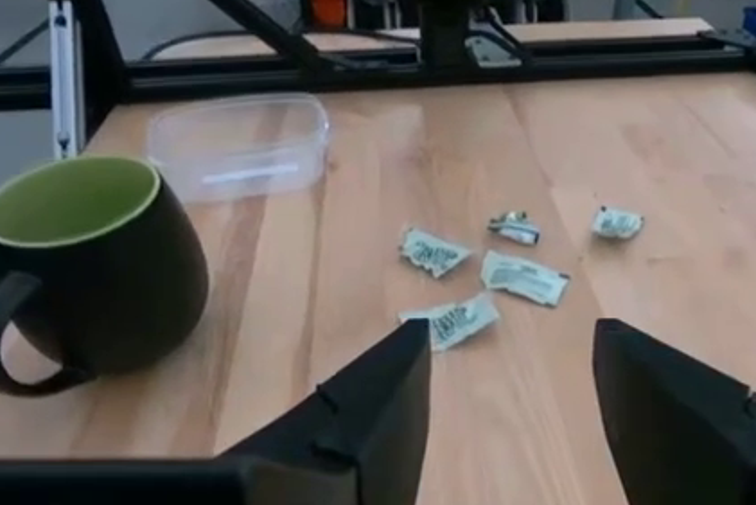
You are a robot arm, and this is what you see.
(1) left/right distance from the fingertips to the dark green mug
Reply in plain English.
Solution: Maybe 185 mm to the left.
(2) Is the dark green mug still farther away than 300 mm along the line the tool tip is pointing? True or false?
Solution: false
